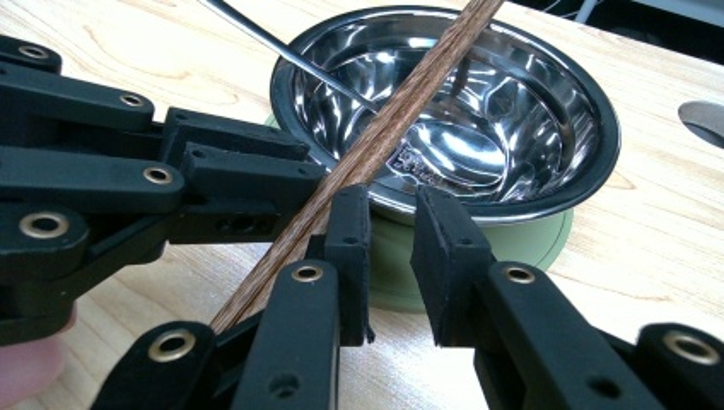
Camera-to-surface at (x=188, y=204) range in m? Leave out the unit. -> 0.081
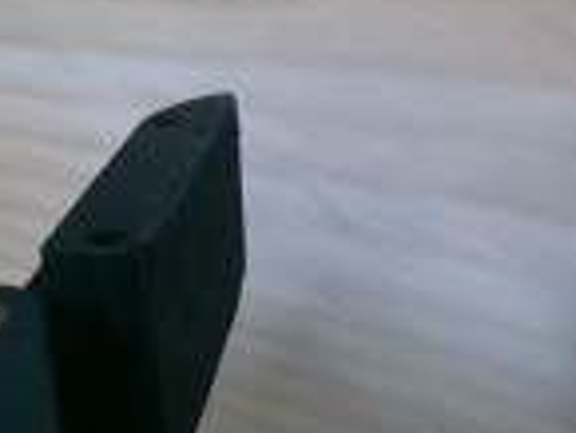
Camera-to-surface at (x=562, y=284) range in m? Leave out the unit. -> 0.118
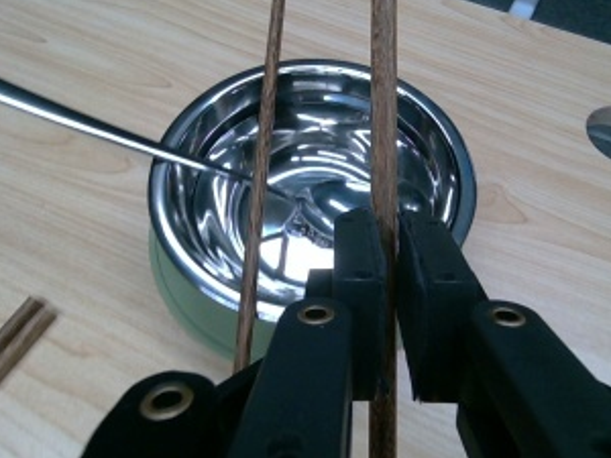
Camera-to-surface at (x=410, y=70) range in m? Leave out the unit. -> 0.293
